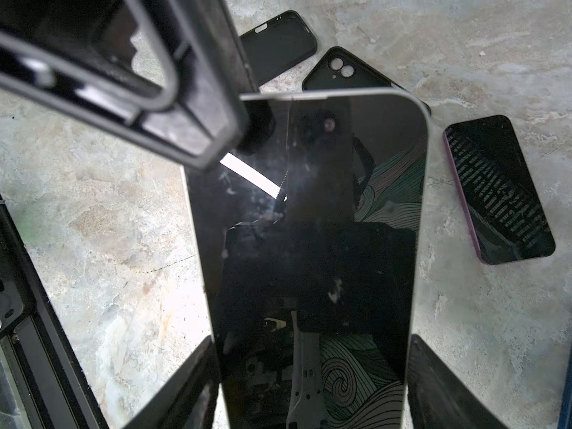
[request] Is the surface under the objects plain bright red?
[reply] No, it's a pale, marbled grey and beige.
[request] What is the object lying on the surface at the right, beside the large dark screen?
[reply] It is a phone with a dark, shiny screen and a pinkish edge.
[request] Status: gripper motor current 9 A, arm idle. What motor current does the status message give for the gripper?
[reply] The gripper motor current is 9 A.
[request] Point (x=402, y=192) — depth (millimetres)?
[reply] around 66 mm
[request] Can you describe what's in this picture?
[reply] A gripper holds a glossy, dark, cracked screen above a marbled surface, with a phone and black phone cases lying around it.
